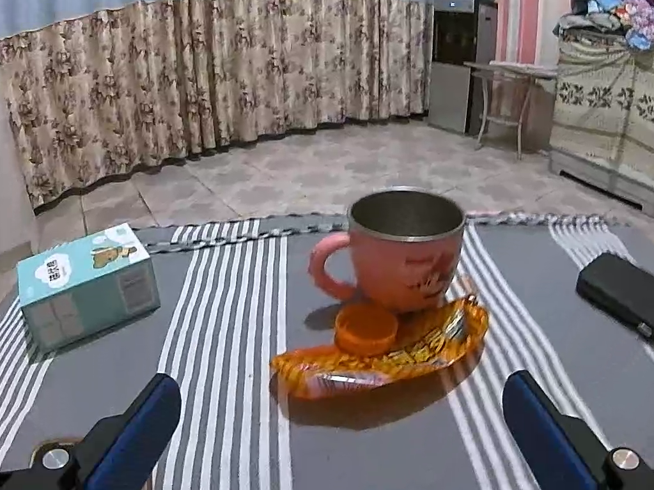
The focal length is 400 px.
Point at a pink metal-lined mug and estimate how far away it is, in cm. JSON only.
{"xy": [419, 253], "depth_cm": 23.0}
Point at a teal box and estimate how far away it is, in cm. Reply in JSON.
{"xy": [96, 282], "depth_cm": 23.9}
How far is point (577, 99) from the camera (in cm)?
169.5
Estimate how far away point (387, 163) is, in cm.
200.4
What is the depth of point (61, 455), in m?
0.059
